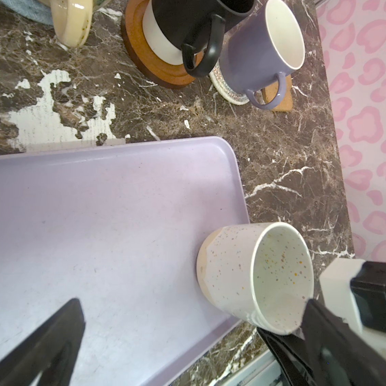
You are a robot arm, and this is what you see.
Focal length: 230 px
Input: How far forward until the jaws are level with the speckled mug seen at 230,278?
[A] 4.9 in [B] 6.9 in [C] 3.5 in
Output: C
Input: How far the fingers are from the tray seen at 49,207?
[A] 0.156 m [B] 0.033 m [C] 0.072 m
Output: A
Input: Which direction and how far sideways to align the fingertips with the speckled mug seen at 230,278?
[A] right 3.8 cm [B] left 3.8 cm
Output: A
